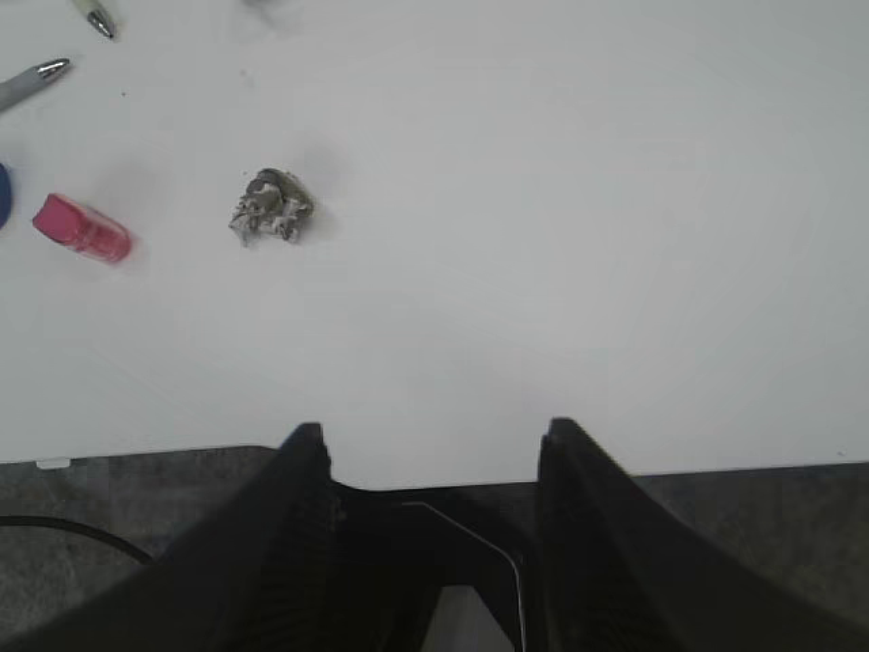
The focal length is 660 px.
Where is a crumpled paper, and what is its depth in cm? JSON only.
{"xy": [273, 204], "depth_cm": 31.0}
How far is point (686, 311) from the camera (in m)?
0.298
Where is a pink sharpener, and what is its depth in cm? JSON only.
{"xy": [86, 228], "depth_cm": 31.4}
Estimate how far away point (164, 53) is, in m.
0.359
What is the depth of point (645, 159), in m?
0.311
